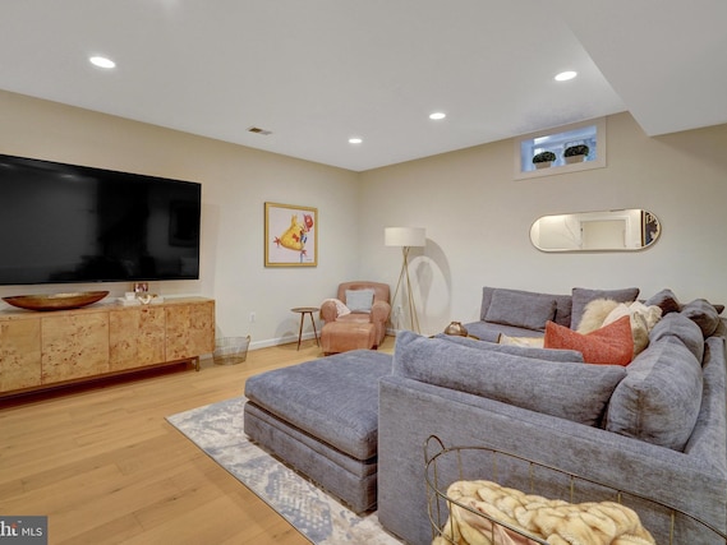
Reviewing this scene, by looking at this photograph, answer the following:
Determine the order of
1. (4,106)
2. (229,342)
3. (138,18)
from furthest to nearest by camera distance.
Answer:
(229,342)
(4,106)
(138,18)

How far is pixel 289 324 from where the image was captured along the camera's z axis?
16.9ft

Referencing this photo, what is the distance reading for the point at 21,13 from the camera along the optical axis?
213 centimetres

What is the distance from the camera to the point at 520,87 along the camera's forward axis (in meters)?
2.92

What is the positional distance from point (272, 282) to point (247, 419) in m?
2.71

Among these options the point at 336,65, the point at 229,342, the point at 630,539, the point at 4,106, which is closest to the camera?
the point at 630,539

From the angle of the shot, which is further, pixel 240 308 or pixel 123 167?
pixel 240 308

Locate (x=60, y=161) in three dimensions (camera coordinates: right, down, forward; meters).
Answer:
(-2.67, -0.98, 3.41)

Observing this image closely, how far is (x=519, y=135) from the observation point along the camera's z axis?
4.17 m

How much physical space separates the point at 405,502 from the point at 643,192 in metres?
3.55

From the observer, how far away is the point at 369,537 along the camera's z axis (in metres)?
1.60

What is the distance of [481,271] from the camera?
15.1 ft

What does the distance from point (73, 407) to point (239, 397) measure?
1.24m

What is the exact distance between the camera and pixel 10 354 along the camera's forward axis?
2.87 m

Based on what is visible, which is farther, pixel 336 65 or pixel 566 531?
pixel 336 65

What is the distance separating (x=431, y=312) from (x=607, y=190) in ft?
8.03

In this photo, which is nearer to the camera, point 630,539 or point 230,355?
point 630,539

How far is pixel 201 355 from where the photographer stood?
13.5 ft

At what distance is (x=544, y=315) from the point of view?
12.2 feet

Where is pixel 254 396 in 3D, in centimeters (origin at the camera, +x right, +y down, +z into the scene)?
(-65, 75, 231)

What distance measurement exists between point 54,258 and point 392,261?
3.82m

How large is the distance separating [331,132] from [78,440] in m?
3.34

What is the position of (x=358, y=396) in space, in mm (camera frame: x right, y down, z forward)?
(-26, 646, 1995)
